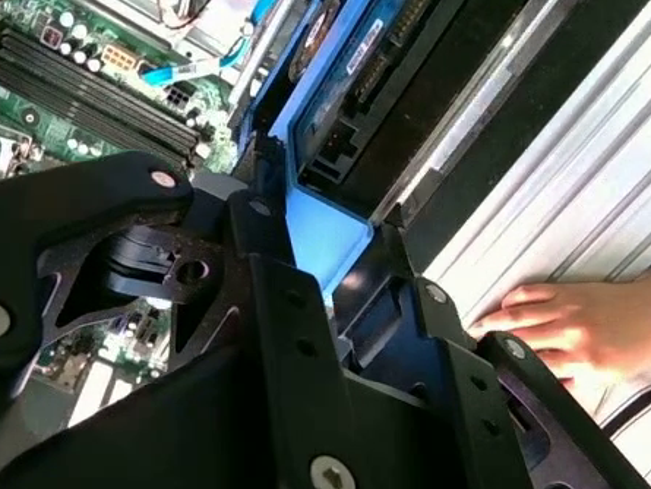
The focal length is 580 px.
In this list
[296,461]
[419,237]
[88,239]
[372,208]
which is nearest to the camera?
[296,461]

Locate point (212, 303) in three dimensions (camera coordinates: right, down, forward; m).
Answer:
(-0.020, 0.011, 0.102)

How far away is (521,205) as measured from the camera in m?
0.432

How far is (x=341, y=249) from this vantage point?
13.7 cm

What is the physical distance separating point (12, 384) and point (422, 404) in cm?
6.1

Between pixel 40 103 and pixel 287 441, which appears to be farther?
pixel 40 103

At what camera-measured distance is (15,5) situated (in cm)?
32.9

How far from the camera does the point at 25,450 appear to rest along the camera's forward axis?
63 mm

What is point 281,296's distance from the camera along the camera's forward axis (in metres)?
0.088

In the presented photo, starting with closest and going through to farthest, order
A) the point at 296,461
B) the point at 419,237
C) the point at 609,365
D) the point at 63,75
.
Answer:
the point at 296,461 < the point at 419,237 < the point at 63,75 < the point at 609,365

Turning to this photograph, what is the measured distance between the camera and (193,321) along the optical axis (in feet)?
0.363

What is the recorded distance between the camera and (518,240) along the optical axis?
1.465ft

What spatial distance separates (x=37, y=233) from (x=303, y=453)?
1.86 inches

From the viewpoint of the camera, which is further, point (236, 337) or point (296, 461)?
point (236, 337)

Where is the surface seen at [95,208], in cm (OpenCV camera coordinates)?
(-3.6, -0.6, 8.9)

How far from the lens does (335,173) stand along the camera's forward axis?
0.140 meters

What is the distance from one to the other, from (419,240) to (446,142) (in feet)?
0.134

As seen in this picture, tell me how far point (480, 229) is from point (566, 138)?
0.086 meters

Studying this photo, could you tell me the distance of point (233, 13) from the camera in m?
0.344

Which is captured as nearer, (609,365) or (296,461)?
(296,461)

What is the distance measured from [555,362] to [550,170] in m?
0.139

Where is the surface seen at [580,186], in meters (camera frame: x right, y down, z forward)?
(0.183, -0.042, 0.427)
